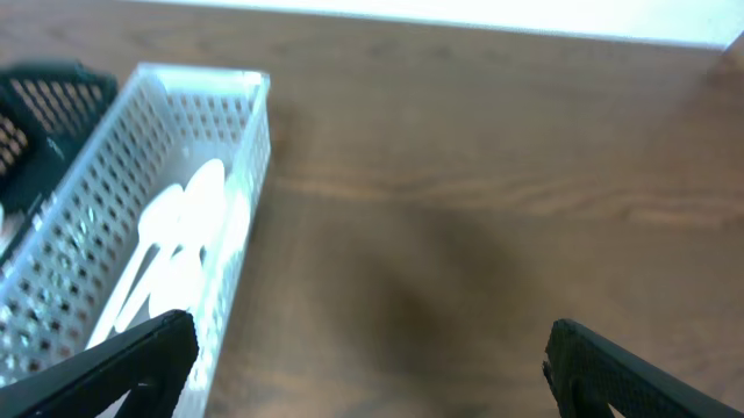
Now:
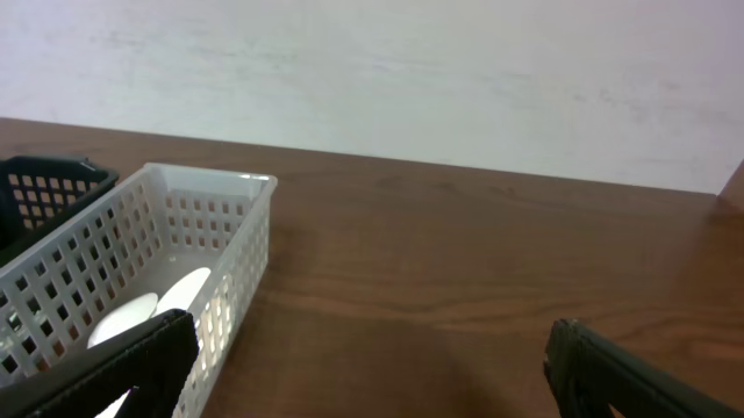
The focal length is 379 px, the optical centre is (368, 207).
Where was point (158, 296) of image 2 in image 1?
[182, 186]
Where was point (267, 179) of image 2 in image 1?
[260, 81]
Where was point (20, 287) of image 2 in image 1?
[76, 201]
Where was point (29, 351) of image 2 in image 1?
[100, 244]
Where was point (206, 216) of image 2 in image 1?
[207, 111]
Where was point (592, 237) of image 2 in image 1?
[577, 107]
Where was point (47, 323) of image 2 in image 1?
[105, 223]
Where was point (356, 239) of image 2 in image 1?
[350, 120]
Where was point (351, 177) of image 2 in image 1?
[343, 45]
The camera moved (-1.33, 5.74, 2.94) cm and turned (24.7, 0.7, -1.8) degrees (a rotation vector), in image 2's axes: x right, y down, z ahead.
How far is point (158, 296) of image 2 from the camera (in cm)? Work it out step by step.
In image 1: (182, 186)
Lens distortion: small
Without the rotation = (182, 186) rotated by (-24.7, -0.7, 1.8) degrees = (161, 350)
Parallax in y = 350 - 296 = 54 px
Pixels from centre = 350 - 207 = 143 px
Depth = (focal length · move down - pixels from centre · move ahead) / parallax = (379 · 5.74 - 143 · 2.94) / 54 = (2175.46 - 420.42) / 54 = 1755.04 / 54 = 32.5 cm
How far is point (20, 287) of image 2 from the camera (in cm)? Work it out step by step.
In image 1: (76, 201)
Lens distortion: small
Without the rotation = (76, 201) rotated by (-24.7, -0.7, 1.8) degrees = (40, 364)
Parallax in y = 364 - 287 = 77 px
Pixels from centre = 364 - 207 = 157 px
Depth = (focal length · move down - pixels from centre · move ahead) / parallax = (379 · 5.74 - 157 · 2.94) / 77 = (2175.46 - 461.58) / 77 = 1713.88 / 77 = 22.3 cm
